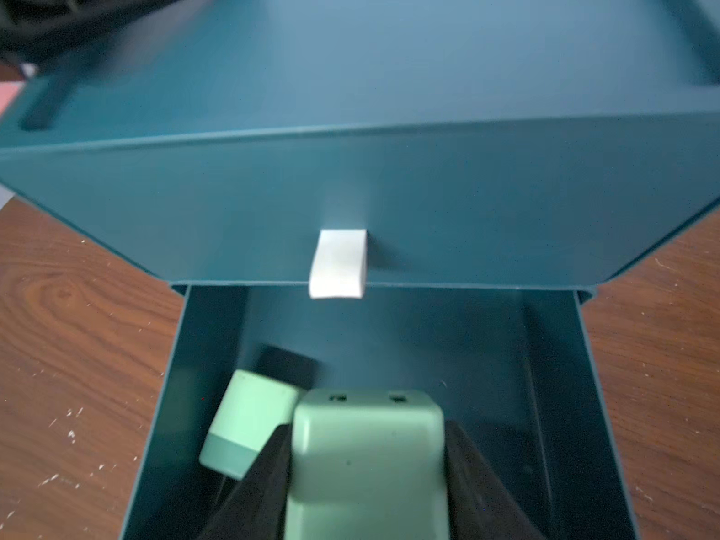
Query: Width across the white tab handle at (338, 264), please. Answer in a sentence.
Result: The white tab handle at (338, 264) has a width of 1.5 centimeters.
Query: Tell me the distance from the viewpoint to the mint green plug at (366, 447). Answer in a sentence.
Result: The camera depth at the mint green plug at (366, 447) is 7.8 centimeters.
